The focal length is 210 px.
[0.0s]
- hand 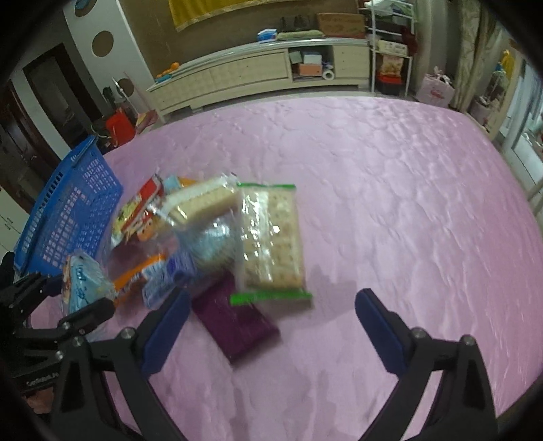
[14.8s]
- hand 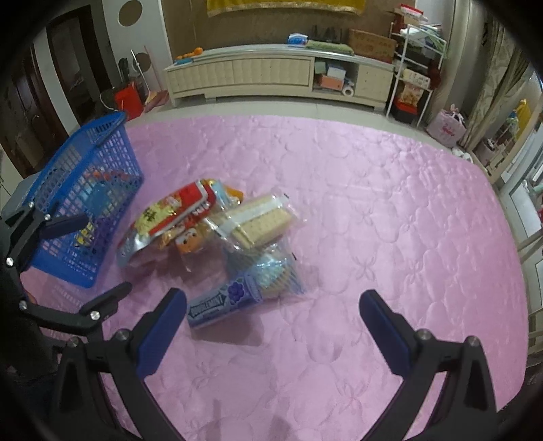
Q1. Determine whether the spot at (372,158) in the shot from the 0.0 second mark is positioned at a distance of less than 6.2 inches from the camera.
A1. no

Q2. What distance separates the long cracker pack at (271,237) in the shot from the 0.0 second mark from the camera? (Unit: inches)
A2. 7.7 inches

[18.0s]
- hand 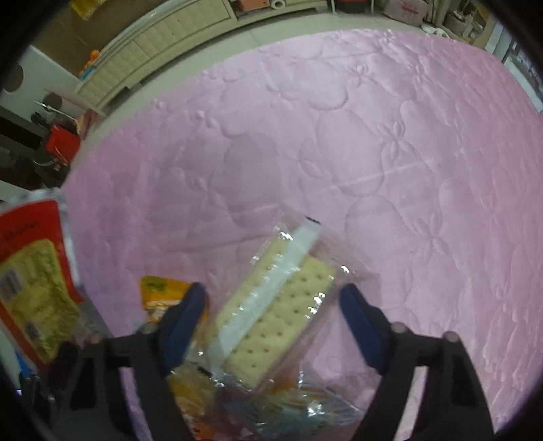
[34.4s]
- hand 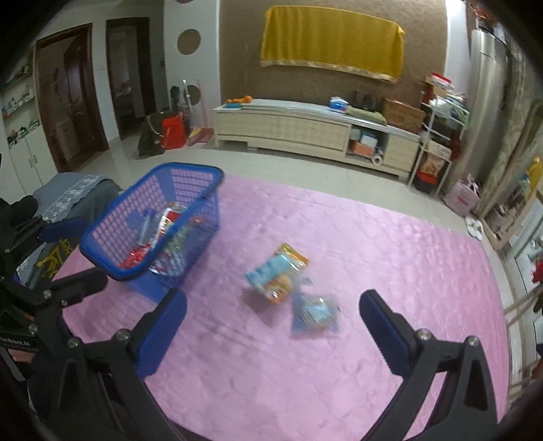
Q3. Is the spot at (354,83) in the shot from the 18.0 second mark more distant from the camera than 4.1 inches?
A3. yes

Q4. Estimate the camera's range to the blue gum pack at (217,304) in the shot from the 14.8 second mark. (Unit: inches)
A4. 6.8 inches

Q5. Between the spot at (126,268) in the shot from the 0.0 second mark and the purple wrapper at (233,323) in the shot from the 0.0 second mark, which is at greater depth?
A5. the spot at (126,268) in the shot from the 0.0 second mark

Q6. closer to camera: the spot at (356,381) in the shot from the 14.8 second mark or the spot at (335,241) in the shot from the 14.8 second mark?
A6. the spot at (356,381) in the shot from the 14.8 second mark

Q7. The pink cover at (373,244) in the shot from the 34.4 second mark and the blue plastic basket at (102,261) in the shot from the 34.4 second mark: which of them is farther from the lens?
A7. the pink cover

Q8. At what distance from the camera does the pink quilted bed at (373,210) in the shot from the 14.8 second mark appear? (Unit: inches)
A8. 10.3 inches

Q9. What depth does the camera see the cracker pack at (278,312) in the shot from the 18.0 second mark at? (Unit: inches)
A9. 4.1 inches

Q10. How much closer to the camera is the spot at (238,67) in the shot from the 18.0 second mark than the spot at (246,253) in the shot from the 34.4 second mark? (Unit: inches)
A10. 8.8 inches

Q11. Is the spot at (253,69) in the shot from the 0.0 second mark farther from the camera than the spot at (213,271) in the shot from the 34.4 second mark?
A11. yes

